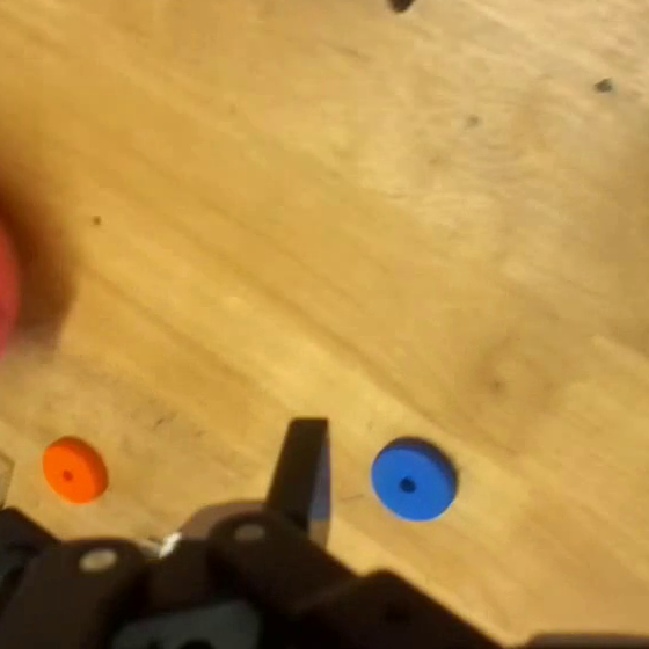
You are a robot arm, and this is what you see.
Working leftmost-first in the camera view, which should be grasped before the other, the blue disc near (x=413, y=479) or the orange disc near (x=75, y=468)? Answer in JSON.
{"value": "the orange disc"}
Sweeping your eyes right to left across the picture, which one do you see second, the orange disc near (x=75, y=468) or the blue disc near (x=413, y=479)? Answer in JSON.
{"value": "the orange disc"}
